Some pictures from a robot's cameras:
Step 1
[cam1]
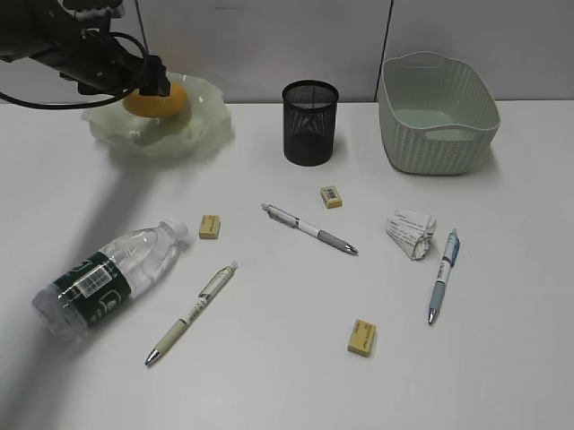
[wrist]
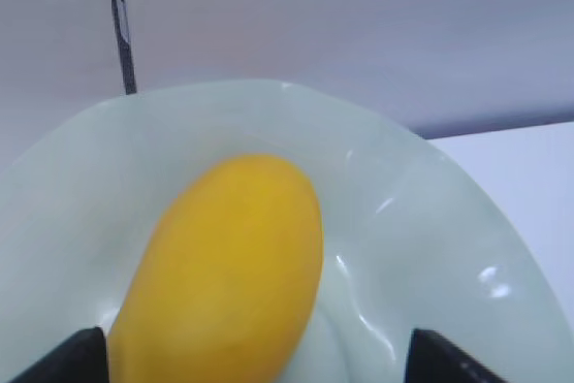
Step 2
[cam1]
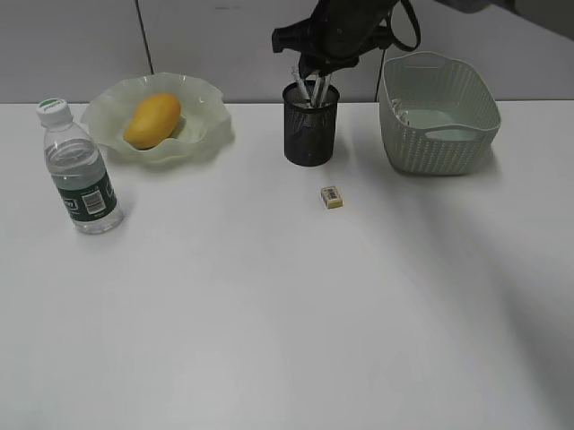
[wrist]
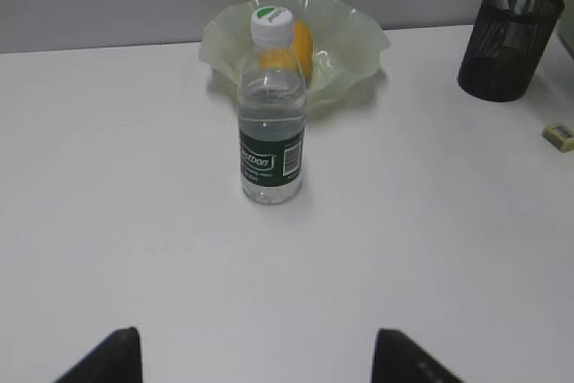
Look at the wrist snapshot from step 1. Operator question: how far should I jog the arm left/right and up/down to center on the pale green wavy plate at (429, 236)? 6.9 centimeters to the right and 0.3 centimeters up
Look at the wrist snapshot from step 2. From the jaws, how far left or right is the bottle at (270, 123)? 1.8 centimeters to the right
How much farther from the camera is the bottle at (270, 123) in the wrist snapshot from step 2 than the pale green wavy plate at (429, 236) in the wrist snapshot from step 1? 22.0 centimeters
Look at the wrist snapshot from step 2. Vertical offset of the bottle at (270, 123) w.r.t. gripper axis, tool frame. 0.6 centimeters up
